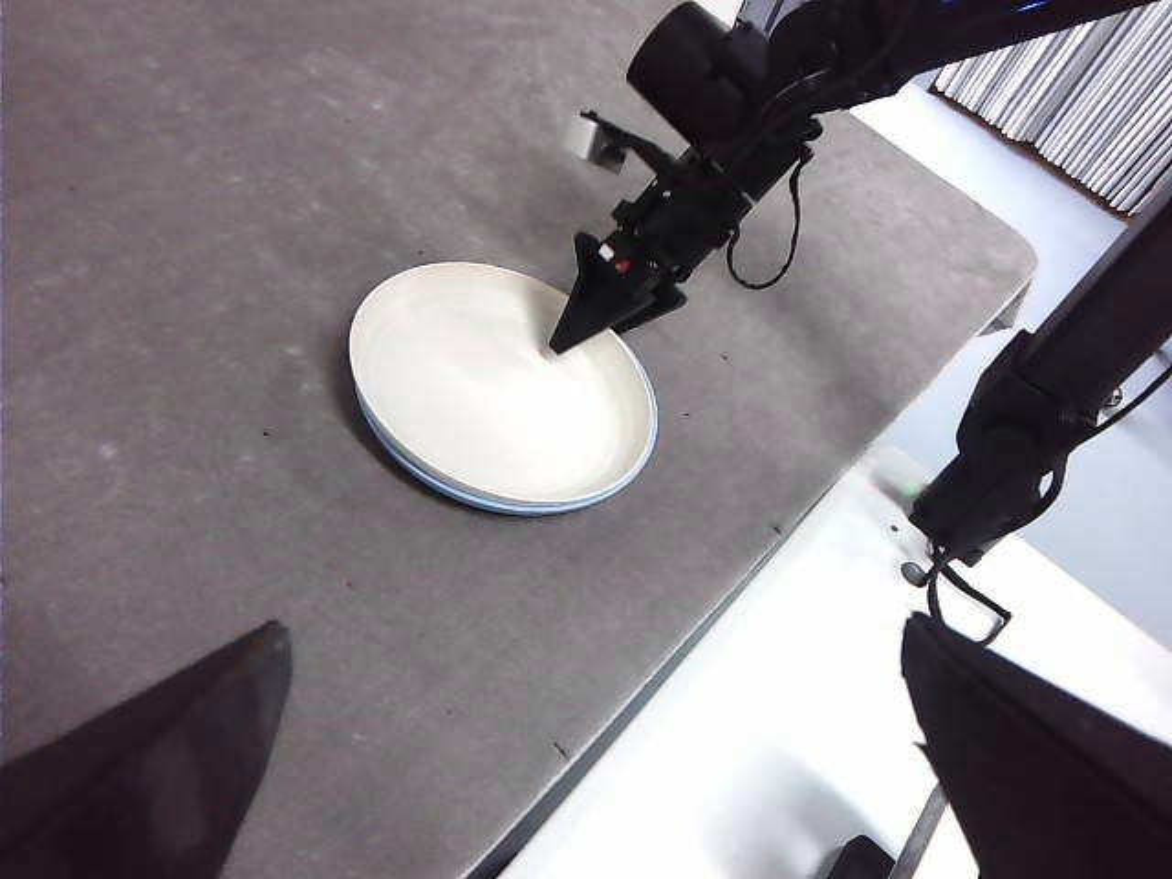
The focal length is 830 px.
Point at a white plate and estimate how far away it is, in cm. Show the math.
Pixel: (519, 429)
Edge pixels: (372, 293), (622, 488)
Size in pixels = √((622 − 372)² + (488 − 293)²) = 317 px
Real size ≈ 20.5 cm
Depth = focal length × real size / size in pixels = 830 × 20.5 / 317 = 53.7 cm
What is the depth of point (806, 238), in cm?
81.7
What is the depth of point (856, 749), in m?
0.473
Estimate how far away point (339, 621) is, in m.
0.431
